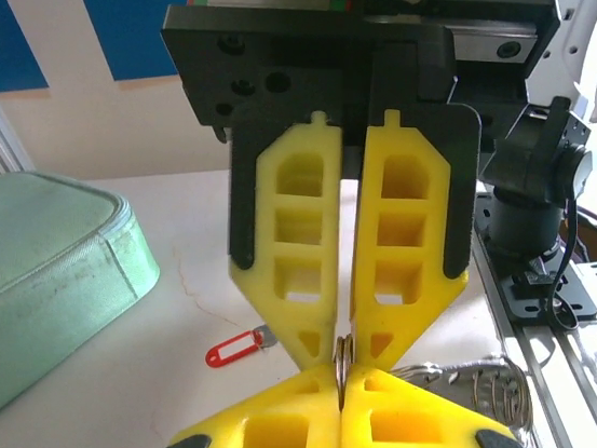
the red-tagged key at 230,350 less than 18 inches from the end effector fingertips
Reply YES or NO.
YES
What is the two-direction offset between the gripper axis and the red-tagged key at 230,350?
left: 3.6 inches, down: 6.7 inches
